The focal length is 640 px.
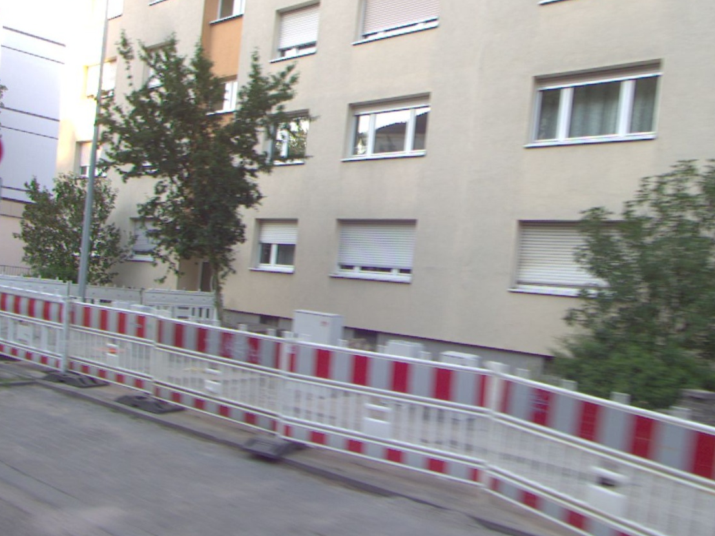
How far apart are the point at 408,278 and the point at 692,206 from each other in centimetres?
672

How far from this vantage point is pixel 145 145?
13442mm

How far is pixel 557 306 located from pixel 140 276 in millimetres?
14511

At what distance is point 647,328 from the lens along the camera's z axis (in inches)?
312

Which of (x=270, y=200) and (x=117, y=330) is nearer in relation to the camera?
(x=117, y=330)

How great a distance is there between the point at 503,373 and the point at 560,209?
131 inches

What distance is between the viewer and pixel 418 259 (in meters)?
14.2

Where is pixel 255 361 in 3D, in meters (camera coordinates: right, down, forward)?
(-1.00, 0.90, 6.33)

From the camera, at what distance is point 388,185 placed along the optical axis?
15.0m

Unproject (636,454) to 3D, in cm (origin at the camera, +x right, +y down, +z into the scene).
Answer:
(177, 113, 386)

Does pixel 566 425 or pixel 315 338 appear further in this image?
pixel 315 338

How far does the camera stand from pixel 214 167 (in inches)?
494

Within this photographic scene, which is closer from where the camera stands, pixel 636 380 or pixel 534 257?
pixel 636 380

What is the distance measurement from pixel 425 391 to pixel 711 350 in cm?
496

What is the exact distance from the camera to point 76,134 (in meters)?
25.1

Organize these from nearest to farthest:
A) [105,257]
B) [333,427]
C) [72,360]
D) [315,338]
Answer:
[333,427] < [72,360] < [315,338] < [105,257]

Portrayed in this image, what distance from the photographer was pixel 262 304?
57.3ft

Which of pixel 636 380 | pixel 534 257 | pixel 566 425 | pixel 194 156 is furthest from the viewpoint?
pixel 194 156

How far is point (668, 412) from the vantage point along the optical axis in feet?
23.2

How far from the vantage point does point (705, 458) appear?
3.51 m

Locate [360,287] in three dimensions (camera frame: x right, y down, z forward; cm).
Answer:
(8, 45, 1523)

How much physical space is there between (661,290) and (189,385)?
271 inches

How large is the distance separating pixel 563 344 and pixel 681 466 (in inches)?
239
